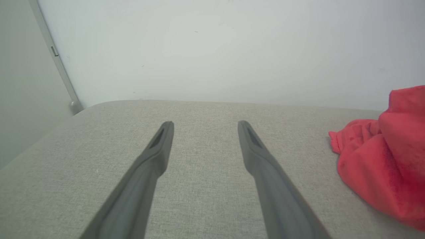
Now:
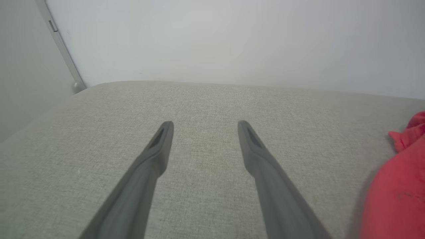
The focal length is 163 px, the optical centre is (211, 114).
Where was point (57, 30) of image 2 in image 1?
[58, 54]
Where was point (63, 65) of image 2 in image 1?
[62, 86]
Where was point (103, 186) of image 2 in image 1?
[118, 179]
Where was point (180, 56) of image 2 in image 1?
[170, 78]
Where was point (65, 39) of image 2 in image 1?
[64, 63]
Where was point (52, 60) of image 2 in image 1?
[52, 81]
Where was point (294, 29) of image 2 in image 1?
[264, 56]
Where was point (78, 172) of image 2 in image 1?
[97, 171]
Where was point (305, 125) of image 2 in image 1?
[267, 132]
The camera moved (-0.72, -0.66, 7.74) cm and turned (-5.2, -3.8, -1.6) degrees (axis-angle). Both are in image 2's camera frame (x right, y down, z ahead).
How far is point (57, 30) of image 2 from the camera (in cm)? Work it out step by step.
In image 1: (58, 54)
Lens distortion: too large to triangulate
Estimated depth ~ 54.6 cm
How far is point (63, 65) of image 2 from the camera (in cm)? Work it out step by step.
In image 1: (62, 86)
Lens distortion: too large to triangulate
Estimated depth ~ 58.5 cm
